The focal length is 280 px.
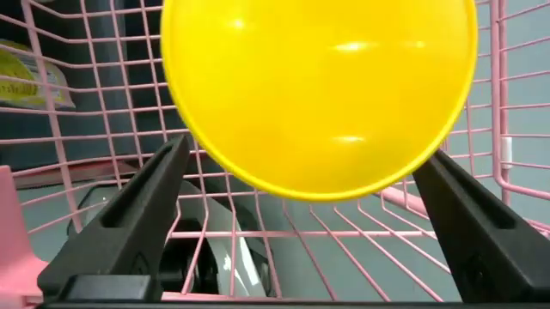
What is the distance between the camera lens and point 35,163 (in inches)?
14.69

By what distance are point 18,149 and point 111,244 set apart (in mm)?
422

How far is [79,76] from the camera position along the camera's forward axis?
1.187 ft

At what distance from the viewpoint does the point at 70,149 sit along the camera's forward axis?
370 mm

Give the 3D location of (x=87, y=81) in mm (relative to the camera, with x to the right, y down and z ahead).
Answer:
(-244, -95, 366)

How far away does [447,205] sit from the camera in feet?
0.30

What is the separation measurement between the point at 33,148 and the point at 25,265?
0.27m

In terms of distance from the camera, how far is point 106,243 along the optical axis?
0.07 meters

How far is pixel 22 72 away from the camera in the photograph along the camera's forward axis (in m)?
0.30

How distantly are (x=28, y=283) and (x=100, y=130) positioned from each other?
259mm

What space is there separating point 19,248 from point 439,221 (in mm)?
229

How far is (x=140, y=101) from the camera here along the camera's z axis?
15.80 inches

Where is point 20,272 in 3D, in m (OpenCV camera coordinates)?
(-0.151, 0.071, 0.166)

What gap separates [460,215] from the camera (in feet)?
0.28

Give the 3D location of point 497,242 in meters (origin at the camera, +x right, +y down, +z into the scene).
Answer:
(0.057, 0.023, 0.071)

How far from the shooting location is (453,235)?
0.292ft
